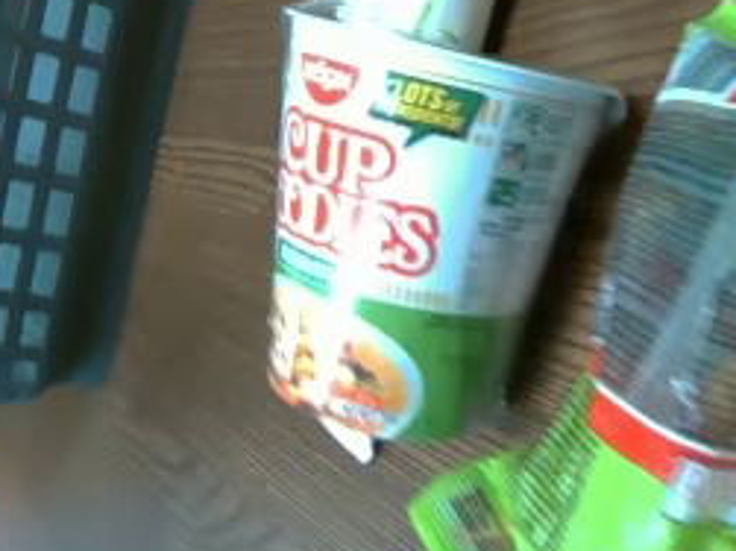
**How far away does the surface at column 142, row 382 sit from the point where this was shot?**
0.562 meters, roughly.

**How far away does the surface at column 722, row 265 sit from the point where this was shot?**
0.181 meters, roughly.

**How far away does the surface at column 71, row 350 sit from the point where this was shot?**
0.596 meters, roughly.

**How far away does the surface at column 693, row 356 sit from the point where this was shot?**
0.181 meters, roughly.

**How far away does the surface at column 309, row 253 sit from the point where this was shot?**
0.258 meters, roughly.

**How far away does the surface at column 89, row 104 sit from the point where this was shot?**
0.577 meters, roughly.

